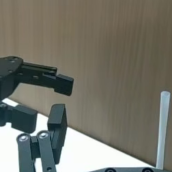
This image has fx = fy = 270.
**Depth-wise, the spot at pixel 162,10 or the spot at pixel 86,90: which comes first?
[A] the spot at pixel 86,90
[B] the spot at pixel 162,10**
B

**camera to the spot at pixel 16,114 distance pls
[A] 210 mm
[B] 113 mm**
A

**need distance the spot at pixel 33,145 to the spot at pixel 86,90
[A] 1707 mm
[B] 796 mm
[C] 371 mm**
C

